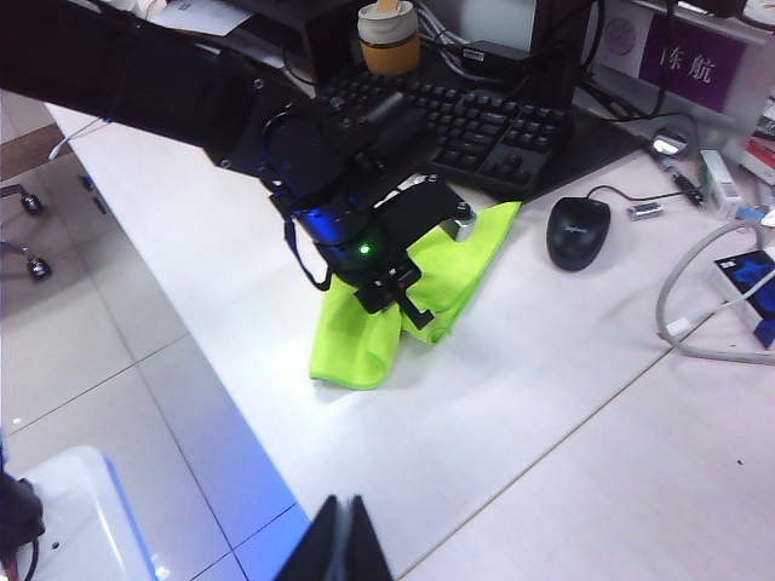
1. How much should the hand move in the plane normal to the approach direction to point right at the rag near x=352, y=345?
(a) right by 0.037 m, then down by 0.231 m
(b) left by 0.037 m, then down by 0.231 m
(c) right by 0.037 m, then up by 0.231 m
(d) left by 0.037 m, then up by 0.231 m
(b) left by 0.037 m, then down by 0.231 m
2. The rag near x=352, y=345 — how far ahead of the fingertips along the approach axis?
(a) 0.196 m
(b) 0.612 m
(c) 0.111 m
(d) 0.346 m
(d) 0.346 m
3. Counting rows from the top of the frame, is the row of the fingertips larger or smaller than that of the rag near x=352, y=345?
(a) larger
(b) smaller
(a) larger
